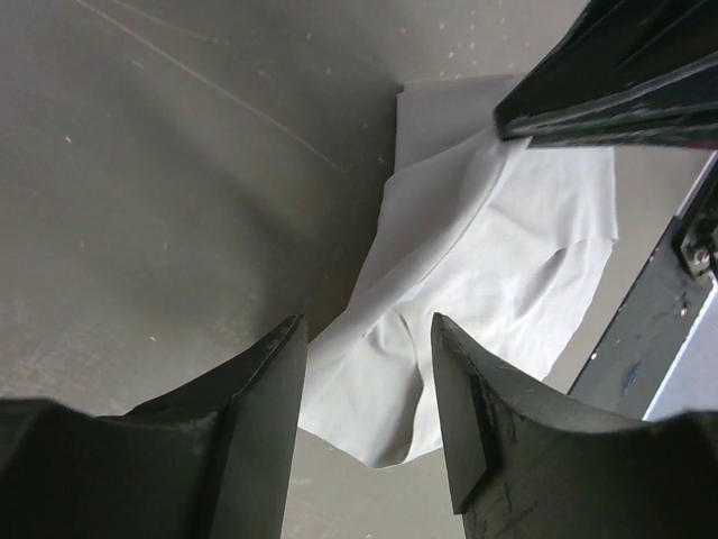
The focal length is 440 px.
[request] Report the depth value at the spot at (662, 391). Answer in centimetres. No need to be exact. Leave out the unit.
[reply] 42
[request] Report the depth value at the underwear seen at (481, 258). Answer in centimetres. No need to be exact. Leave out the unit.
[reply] 27
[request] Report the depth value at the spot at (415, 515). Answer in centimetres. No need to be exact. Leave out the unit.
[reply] 28
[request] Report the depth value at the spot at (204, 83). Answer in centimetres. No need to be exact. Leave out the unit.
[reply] 17
